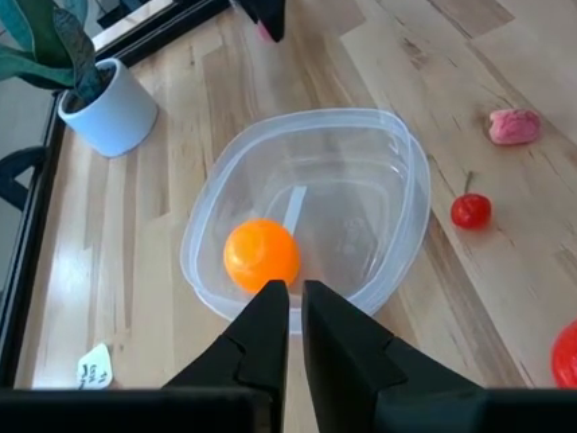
If this photo were mirrored left-to-right, would the tupperware then appear to the left of the orange fruit at (261,254)?
Answer:
Yes
If a person described the orange fruit at (261,254) as being to the left of the tupperware here, did they make an error?
Answer:
No
